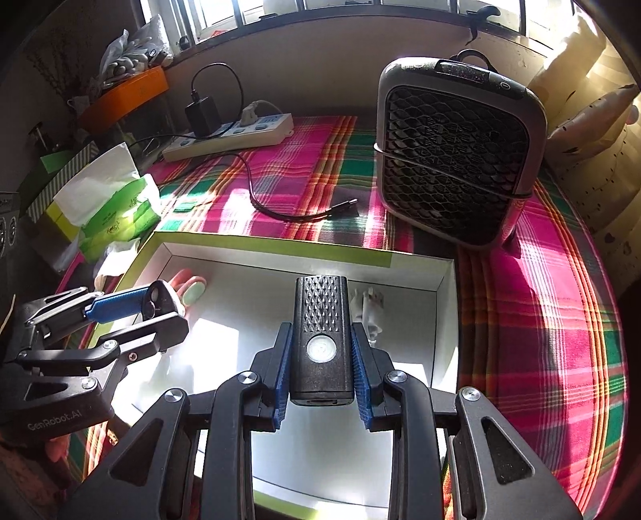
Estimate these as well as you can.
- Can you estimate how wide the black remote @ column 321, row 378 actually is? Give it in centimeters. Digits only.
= 2.6
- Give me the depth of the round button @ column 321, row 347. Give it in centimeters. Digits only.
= 10.5
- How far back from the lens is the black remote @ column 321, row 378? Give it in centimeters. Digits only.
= 9.7
